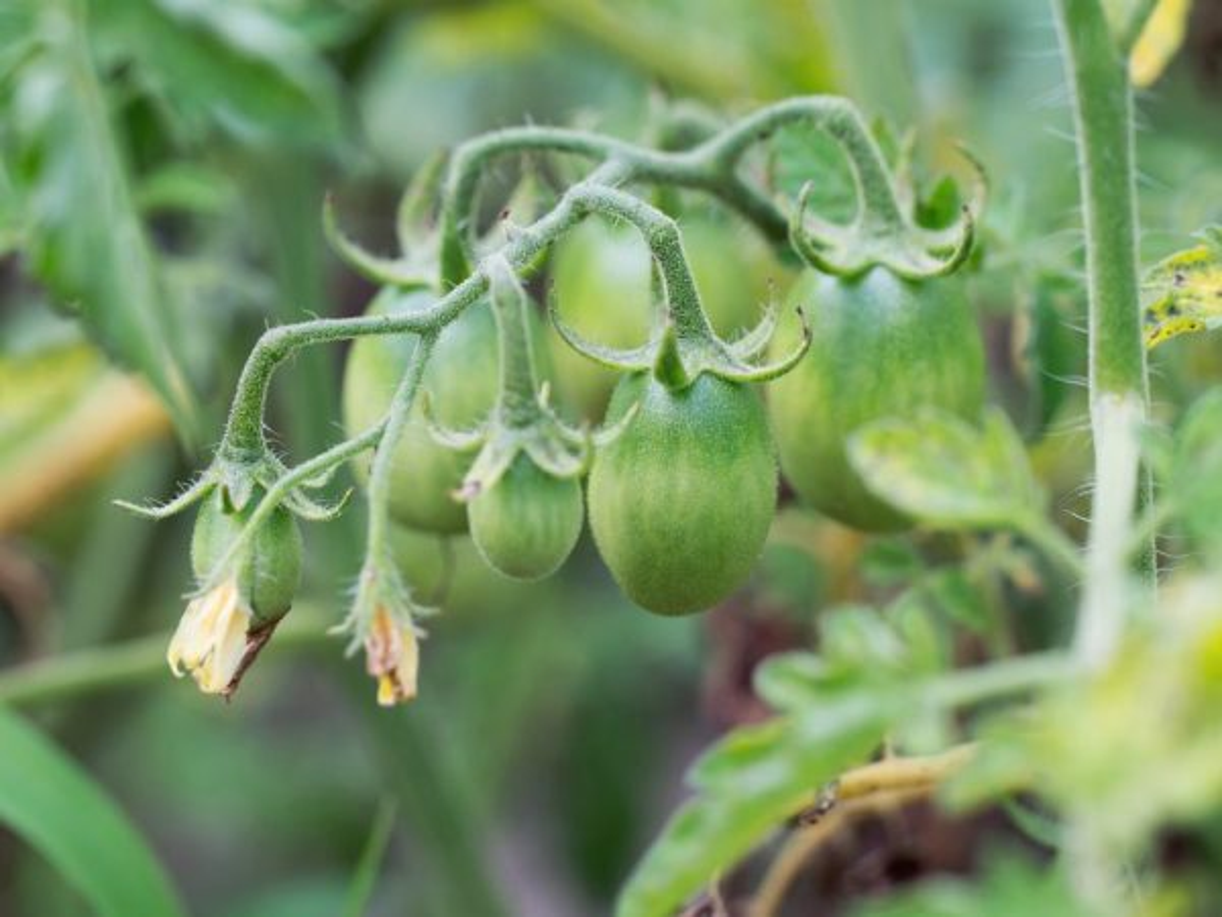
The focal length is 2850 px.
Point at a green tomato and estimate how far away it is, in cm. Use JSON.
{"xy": [868, 380], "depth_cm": 40.9}
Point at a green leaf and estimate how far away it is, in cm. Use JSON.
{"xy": [950, 469], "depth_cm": 32.3}
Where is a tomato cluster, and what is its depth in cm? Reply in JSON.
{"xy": [669, 424], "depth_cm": 38.4}
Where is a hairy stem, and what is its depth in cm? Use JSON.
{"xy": [390, 449], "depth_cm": 35.6}
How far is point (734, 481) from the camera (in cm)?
38.7
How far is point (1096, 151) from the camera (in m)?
0.39
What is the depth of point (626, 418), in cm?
38.1
